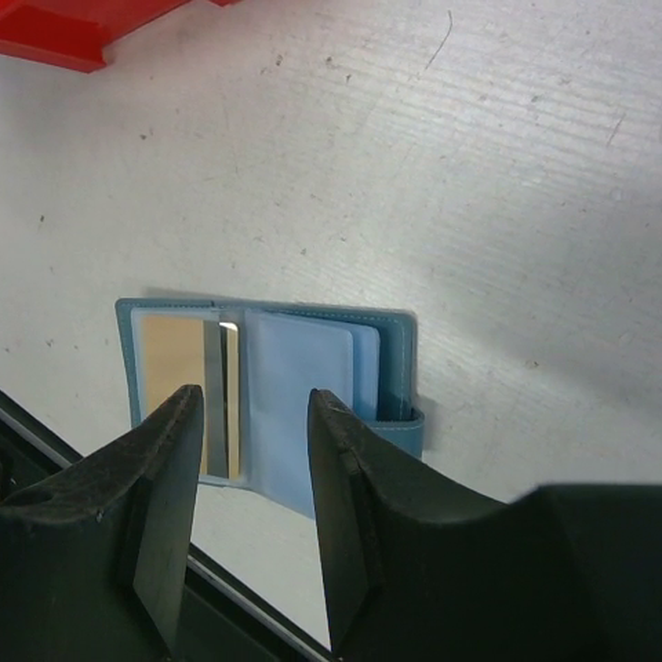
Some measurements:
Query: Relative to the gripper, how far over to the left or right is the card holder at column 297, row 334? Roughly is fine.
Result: It's 2 centimetres to the right.
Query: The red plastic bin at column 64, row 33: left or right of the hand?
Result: That's left.
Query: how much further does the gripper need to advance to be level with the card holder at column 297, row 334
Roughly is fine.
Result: I'd say 8 centimetres.
